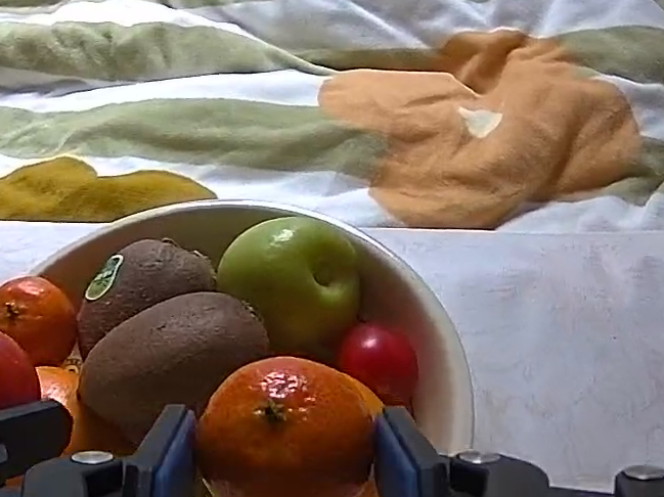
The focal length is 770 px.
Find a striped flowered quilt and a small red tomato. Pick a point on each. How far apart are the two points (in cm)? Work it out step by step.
Striped flowered quilt: at (555, 27), depth ~ 68.6 cm
Small red tomato: at (372, 355), depth ~ 26.4 cm
Difference in the image plane ~ 34.2 cm
Depth difference = 68.6 - 26.4 = 42.2 cm
Distance = sqrt(difference in the image plane**2 + depth difference**2) = sqrt(34.2**2 + 42.2**2) = 54.3 cm
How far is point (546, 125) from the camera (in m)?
0.61
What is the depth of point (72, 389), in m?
0.26
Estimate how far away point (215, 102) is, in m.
0.69
